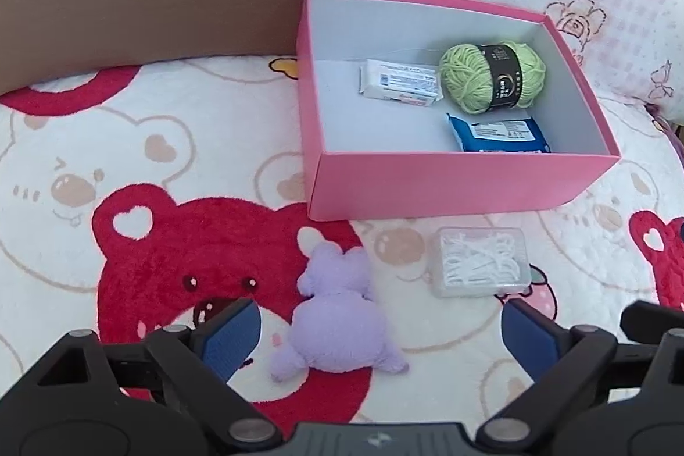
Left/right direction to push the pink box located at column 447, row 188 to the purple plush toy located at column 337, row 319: left.
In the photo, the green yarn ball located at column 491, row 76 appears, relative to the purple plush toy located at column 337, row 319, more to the right.
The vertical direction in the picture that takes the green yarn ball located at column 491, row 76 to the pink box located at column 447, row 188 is down.
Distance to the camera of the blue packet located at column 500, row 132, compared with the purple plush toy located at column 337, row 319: farther.
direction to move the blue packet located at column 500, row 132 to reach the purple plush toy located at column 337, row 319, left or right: left
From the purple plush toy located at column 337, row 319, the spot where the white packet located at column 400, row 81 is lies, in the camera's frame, 55 millimetres to the right, 217 millimetres up and 141 millimetres forward.
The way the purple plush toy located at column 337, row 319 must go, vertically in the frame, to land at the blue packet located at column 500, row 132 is up.
